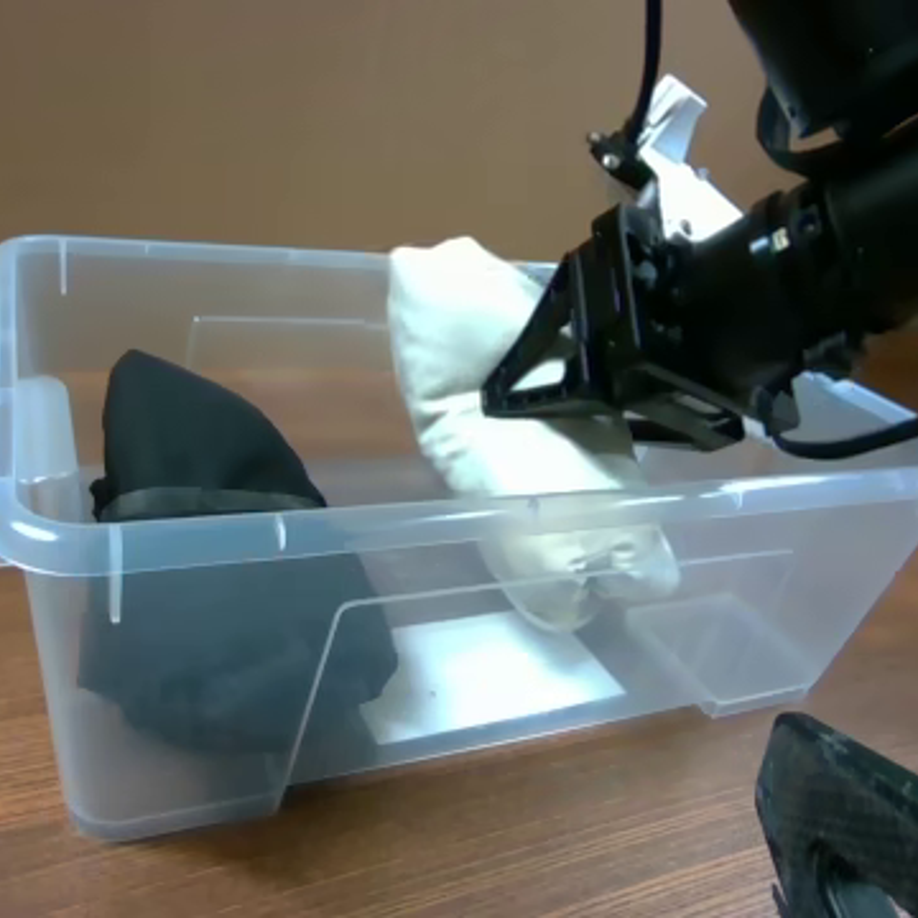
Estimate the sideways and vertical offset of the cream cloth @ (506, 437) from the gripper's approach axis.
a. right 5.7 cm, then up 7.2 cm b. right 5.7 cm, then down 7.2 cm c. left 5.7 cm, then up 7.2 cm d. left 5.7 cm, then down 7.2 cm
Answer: b.
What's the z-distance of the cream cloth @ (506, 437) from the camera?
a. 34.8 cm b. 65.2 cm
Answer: a.
